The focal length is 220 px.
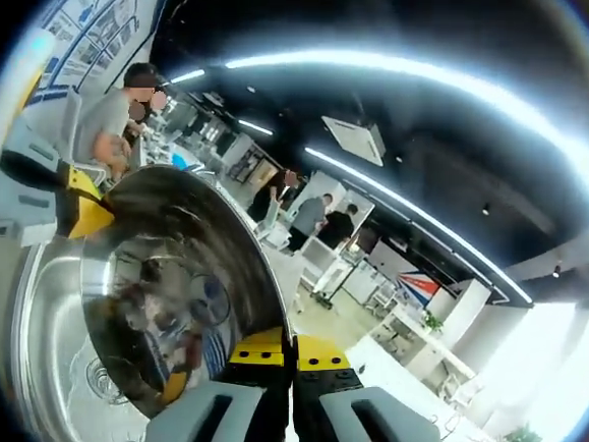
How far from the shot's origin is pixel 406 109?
2.160 meters

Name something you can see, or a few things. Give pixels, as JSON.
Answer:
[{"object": "sink", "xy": [57, 382]}]

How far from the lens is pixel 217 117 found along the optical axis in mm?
5496

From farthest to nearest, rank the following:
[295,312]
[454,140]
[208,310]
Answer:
[295,312]
[454,140]
[208,310]

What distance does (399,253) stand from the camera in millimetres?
5414

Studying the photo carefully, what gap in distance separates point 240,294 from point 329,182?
5389 millimetres

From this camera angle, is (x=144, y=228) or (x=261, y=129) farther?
(x=261, y=129)

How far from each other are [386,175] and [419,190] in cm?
75.6

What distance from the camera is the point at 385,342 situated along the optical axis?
3554mm

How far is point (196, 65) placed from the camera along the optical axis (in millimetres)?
3957

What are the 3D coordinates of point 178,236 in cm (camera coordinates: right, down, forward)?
(-8.1, 1.0, 13.4)

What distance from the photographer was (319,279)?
2556 millimetres

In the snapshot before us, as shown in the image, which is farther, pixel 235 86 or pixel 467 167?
pixel 235 86

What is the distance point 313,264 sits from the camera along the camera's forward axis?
8.559 ft

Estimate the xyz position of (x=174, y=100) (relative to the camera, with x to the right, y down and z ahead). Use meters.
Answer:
(-3.279, -3.319, 4.542)

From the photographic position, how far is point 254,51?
2.719 metres

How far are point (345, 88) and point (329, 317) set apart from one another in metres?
3.530

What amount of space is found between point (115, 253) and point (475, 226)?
4.362 meters
